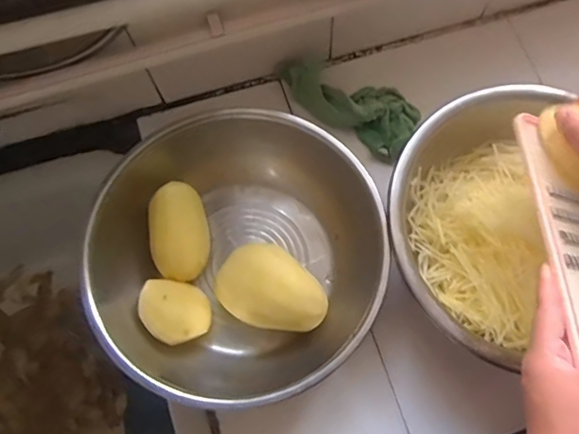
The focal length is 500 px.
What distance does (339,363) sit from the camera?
41.1cm

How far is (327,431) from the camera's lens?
1.572 feet

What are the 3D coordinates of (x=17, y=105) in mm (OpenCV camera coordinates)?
(-256, -105, 487)

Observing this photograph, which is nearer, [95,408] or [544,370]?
[544,370]

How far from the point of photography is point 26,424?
642 mm

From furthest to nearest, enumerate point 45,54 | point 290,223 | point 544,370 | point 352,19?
1. point 352,19
2. point 290,223
3. point 45,54
4. point 544,370

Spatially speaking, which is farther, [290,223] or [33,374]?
[33,374]

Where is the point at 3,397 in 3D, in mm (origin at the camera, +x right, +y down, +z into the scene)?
(-363, 231, 659)

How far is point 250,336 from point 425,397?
0.182m

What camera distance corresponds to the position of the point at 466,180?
50.7 cm

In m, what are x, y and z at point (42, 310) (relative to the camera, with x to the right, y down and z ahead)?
(-0.335, 0.127, 0.699)

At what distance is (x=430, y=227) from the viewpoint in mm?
500

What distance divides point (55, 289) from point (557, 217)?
64.1 cm

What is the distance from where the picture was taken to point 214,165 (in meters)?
0.536

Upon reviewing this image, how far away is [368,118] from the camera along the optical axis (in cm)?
53.9

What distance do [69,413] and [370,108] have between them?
0.523 metres

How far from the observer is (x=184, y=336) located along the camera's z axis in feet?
1.514

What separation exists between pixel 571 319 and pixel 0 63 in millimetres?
502

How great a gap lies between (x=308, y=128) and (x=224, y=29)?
0.119 metres

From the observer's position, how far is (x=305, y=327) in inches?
18.32

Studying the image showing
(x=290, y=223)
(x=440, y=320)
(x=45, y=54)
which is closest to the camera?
(x=440, y=320)

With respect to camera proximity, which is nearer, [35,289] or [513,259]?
[513,259]

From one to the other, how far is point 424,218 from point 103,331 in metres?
0.319
